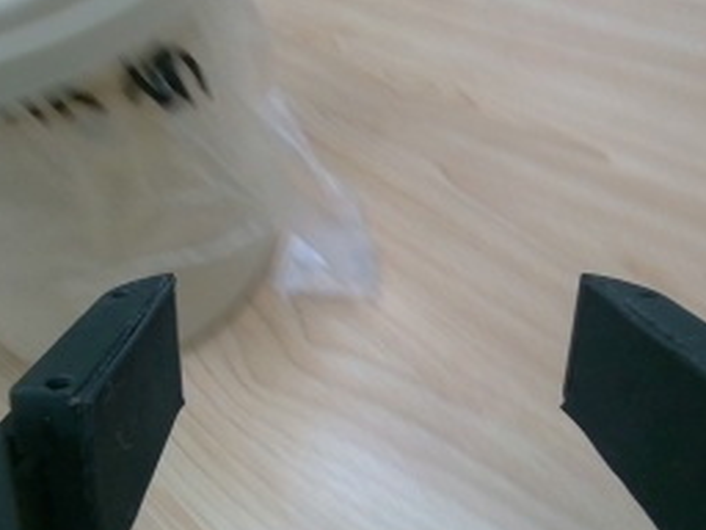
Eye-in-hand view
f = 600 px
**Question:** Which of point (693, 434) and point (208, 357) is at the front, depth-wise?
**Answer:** point (693, 434)

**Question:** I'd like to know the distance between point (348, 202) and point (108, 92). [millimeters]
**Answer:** 141

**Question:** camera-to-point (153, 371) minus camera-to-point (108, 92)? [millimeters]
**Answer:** -59

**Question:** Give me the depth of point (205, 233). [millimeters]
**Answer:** 184

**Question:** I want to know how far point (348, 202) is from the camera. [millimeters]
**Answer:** 275

